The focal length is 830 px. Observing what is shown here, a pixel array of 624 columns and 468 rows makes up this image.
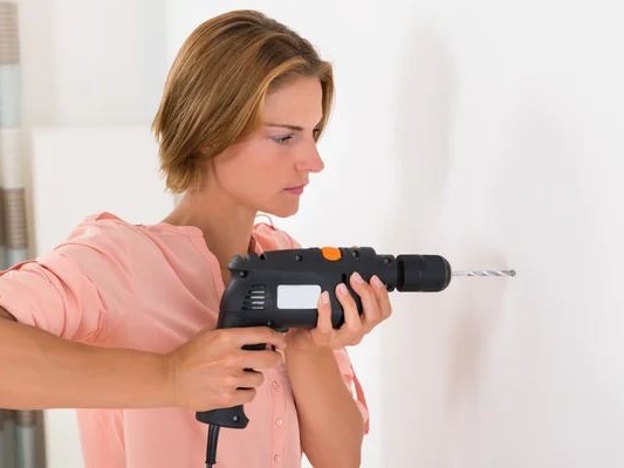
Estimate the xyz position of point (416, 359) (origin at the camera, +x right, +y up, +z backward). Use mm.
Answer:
(163, -196, -1296)

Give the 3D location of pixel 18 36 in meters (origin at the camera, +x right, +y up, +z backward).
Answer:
(-0.97, 0.65, -2.76)

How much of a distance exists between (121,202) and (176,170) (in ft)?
4.73

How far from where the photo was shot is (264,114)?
3.62ft

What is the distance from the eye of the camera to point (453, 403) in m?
1.17

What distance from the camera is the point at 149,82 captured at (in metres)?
2.90

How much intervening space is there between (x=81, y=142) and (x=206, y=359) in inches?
69.9

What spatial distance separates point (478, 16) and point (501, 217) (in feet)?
0.84

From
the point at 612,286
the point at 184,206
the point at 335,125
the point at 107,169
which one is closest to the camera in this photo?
the point at 612,286

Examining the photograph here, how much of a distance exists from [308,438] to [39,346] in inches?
20.6

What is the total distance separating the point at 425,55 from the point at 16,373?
705 millimetres

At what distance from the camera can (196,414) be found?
105 cm

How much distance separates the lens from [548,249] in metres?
0.92

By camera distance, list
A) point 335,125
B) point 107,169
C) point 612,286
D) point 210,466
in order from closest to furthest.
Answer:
point 612,286
point 210,466
point 335,125
point 107,169

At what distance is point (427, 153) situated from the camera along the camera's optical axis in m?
1.20

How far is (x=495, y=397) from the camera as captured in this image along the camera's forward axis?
1.05 metres

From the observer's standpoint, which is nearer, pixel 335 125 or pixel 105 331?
pixel 105 331

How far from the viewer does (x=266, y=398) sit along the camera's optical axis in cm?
118

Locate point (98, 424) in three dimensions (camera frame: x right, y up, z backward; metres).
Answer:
(-0.30, -0.27, -1.17)

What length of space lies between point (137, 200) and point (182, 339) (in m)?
1.57

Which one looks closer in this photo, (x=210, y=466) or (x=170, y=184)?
(x=210, y=466)

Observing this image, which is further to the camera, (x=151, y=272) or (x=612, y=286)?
(x=151, y=272)

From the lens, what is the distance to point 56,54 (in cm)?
284
